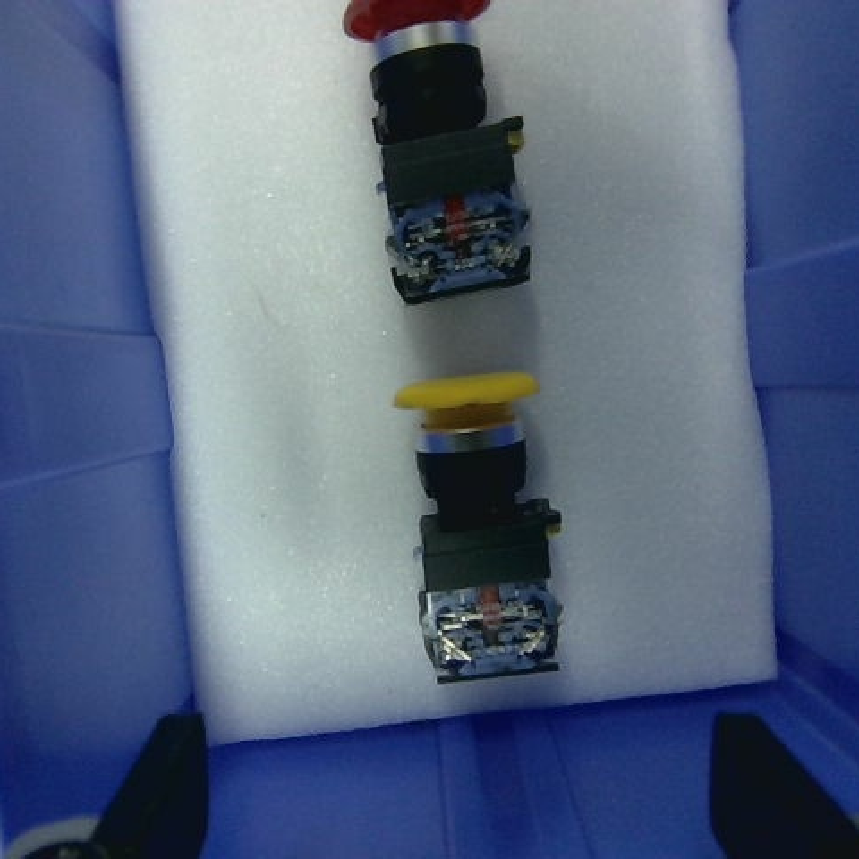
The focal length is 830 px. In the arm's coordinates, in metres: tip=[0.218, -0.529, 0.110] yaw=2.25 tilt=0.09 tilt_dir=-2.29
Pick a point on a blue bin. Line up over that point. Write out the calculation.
Blue bin: pixel (13, 353)
Going straight down, the gripper lands at: (455, 649)
Gap right in the picture ≈ -0.085 m
Gap up in the picture ≈ 0.074 m
Picture right, in the arm's axes = (cos(yaw), sin(yaw)) = (cos(2.25), sin(2.25)) = (-0.628, 0.778)
Picture up, in the arm's axes = (-sin(yaw), cos(yaw)) = (-0.778, -0.628)
Move = gap right * picture right + gap up * picture up = -0.085 * (-0.628, 0.778) + 0.074 * (-0.778, -0.628) = (-0.004, -0.113) m
New position = tip + move = (0.218, -0.529) + (-0.004, -0.113) = (0.214, -0.642) m
Length of the move = sqrt((-0.004)^2 + (-0.113)^2) = 0.113 m
Lined up before the move (within 0.02 m)? 0.113 >= 0.02, so no
